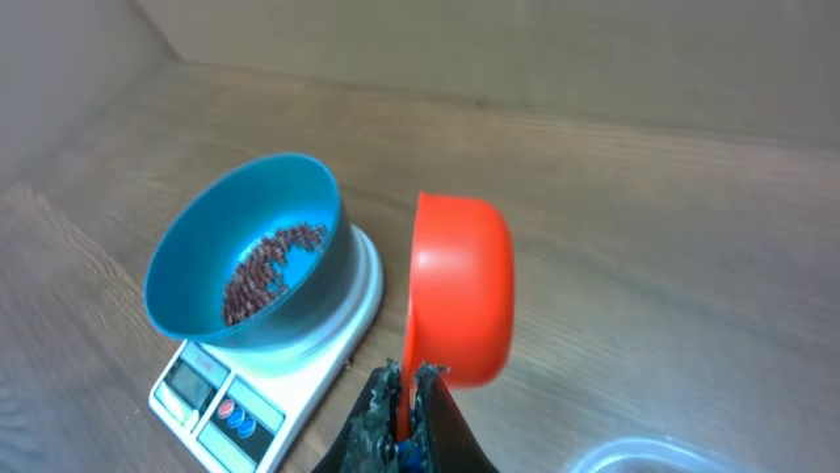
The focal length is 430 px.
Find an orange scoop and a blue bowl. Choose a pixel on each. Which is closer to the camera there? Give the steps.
Orange scoop: at (460, 329), depth ≈ 11.2 cm
Blue bowl: at (276, 192), depth ≈ 38.9 cm
Comparison: 11.2 < 38.9
Closer to the camera: orange scoop
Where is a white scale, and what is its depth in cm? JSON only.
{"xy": [234, 398], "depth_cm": 33.6}
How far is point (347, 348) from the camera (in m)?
0.335
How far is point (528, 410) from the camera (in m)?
0.282
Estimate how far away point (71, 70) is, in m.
0.834
